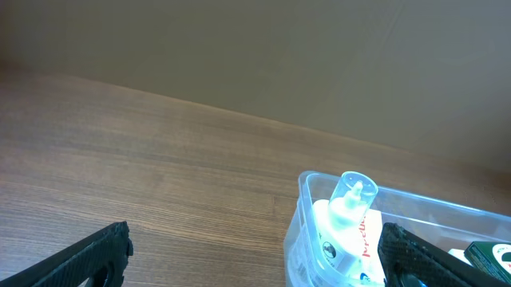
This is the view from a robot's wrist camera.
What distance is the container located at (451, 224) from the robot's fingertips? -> 0.322 m.
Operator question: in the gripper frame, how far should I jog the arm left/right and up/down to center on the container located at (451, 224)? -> Right: 0.234 m, then down: 0.149 m.
